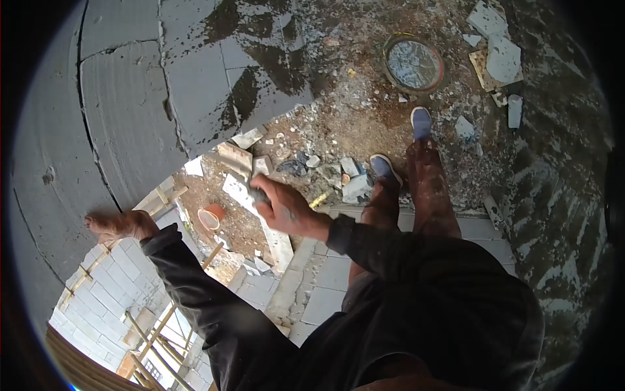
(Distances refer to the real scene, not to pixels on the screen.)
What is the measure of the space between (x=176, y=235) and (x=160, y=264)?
0.221 ft

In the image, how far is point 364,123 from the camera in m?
1.024

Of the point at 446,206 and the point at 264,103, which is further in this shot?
the point at 264,103

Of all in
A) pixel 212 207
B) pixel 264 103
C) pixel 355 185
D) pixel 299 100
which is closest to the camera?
pixel 264 103

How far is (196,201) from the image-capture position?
6.243 feet

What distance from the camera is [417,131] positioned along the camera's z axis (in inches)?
33.01

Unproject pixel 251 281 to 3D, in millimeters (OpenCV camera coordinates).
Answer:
(-771, 1014, 2192)

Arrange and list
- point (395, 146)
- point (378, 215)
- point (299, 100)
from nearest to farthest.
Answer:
point (378, 215) → point (299, 100) → point (395, 146)

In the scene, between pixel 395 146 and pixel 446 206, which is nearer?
pixel 446 206

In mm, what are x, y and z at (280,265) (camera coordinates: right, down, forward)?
(-336, 649, 1808)

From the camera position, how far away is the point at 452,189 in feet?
3.488

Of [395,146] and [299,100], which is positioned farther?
[395,146]

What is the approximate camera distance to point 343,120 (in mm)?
1062

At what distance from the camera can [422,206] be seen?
574 millimetres

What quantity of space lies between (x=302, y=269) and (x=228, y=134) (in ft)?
2.469

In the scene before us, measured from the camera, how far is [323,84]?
966 millimetres

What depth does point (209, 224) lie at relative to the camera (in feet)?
5.726

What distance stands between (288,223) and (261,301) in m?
1.984

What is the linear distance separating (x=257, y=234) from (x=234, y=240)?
0.425m

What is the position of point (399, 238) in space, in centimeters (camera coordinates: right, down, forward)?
(15.7, 7.7, 34.8)

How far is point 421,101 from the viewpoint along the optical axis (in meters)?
0.839

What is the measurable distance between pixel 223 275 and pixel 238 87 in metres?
3.032

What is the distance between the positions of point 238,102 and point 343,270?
0.843 metres
